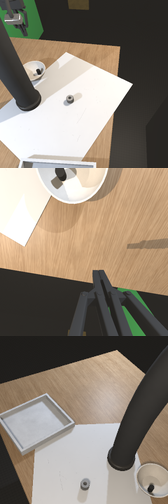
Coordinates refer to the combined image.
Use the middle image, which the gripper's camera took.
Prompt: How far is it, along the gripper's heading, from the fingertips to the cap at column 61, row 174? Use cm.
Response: 6.9 centimetres forward.

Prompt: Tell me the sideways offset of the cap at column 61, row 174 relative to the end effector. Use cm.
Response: Best guess: 5.7 centimetres left.

